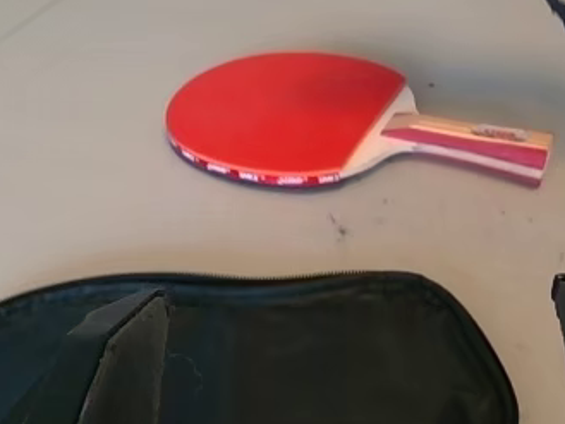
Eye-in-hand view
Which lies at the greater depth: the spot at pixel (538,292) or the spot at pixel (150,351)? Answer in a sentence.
The spot at pixel (538,292) is the farther one.

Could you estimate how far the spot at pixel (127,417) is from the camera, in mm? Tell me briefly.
Roughly 99 millimetres.

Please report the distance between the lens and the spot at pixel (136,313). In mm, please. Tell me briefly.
Approximately 112 millimetres.

